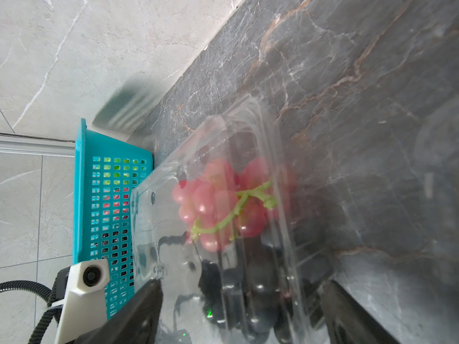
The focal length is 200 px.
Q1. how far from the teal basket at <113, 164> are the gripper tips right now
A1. About 11.8 inches.

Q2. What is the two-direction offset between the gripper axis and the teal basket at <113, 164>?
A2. Left by 7.9 inches and down by 1.5 inches.

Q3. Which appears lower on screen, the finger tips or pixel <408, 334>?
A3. Pixel <408, 334>.

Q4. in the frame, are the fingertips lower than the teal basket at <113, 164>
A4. Yes.

